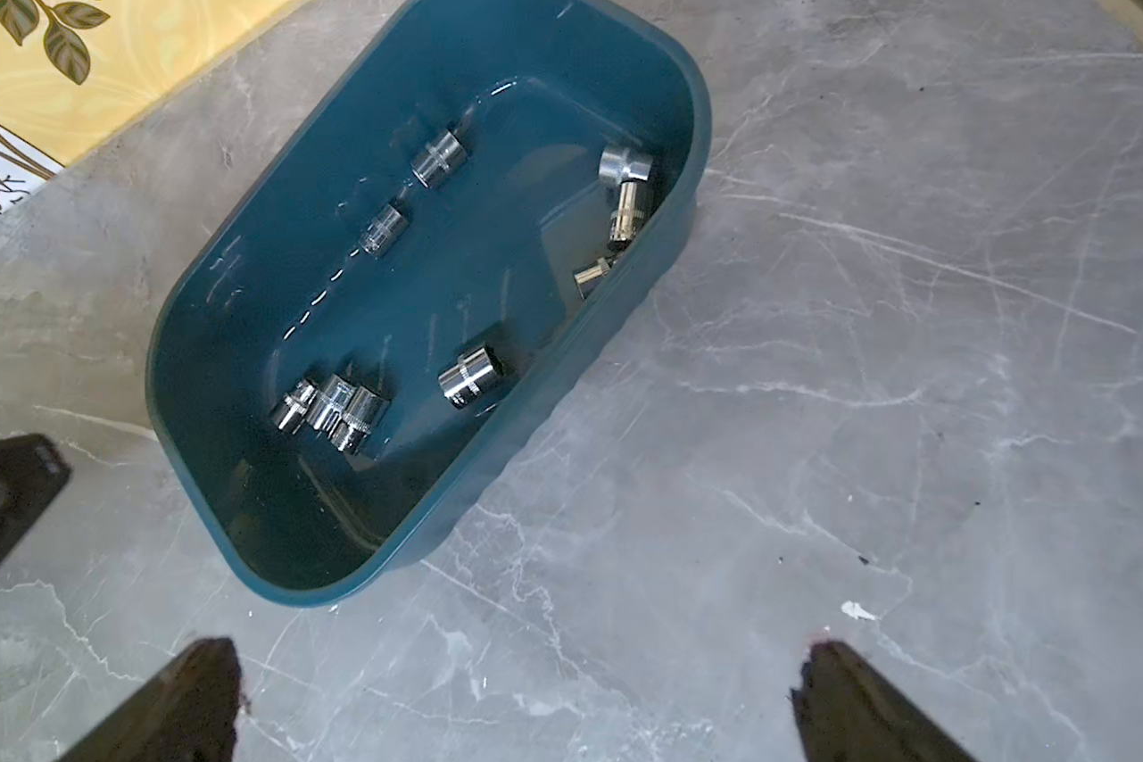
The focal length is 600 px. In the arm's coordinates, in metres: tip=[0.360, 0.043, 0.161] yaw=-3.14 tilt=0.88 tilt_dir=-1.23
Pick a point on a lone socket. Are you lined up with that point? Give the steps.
Lone socket: at (470, 375)
Where the gripper would land if it went straight down: (649, 610)
Gap right in the picture ~ -0.073 m
Gap up in the picture ~ 0.092 m
Picture right, in the arm's axes = (cos(yaw), sin(yaw)) = (cos(-3.14), sin(-3.14)) = (-1.000, -0.002)
Picture up, in the arm's axes = (-sin(yaw), cos(yaw)) = (0.002, -1.000)
Move = gap right * picture right + gap up * picture up = -0.073 * (-1.000, -0.002) + 0.092 * (0.002, -1.000) = (0.073, -0.092) m
Goal = tip + move = (0.360, 0.043) + (0.073, -0.092) = (0.433, -0.049) m
Distance to move = sqrt(0.073**2 + (-0.092)**2) = 0.117 m
Lined up (within 0.02 m)? 0.117 >= 0.02, so no
